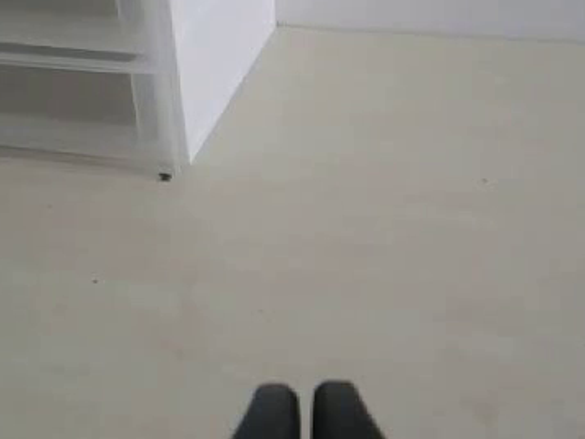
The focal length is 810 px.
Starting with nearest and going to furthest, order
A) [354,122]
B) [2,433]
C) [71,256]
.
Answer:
[2,433], [71,256], [354,122]

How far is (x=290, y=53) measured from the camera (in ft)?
2.116

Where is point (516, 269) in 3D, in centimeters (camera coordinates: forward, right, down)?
(41.3, 11.6, 2.6)

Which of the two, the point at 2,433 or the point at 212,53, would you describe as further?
the point at 212,53

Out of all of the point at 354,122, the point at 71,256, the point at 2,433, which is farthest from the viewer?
the point at 354,122

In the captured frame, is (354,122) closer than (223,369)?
No

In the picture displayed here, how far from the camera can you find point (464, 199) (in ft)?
1.535

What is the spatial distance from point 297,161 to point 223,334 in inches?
6.33

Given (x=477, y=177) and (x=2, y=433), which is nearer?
(x=2, y=433)

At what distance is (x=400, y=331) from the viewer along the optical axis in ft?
1.244

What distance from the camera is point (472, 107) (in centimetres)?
56.2

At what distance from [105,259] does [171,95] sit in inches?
4.19

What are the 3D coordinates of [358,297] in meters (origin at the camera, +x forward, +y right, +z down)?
(0.400, 0.033, 0.039)

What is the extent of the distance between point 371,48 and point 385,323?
0.324 m

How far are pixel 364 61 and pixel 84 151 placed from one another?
236 millimetres

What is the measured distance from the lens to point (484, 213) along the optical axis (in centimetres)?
45.5

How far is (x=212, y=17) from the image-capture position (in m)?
0.519

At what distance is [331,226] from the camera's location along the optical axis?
44.9 cm

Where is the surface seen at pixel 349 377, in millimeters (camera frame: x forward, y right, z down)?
(356, 25, 70)

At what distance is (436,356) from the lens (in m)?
0.365

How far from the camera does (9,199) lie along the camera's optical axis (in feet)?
1.575

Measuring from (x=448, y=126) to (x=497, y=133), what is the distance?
32mm

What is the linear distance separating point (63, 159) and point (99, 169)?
0.026 metres
